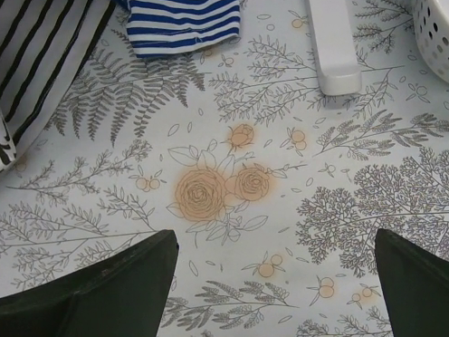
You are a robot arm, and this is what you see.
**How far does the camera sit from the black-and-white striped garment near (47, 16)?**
30.0 cm

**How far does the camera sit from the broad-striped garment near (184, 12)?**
28.9 cm

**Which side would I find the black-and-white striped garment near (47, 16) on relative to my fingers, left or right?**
left

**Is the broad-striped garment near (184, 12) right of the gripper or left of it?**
left

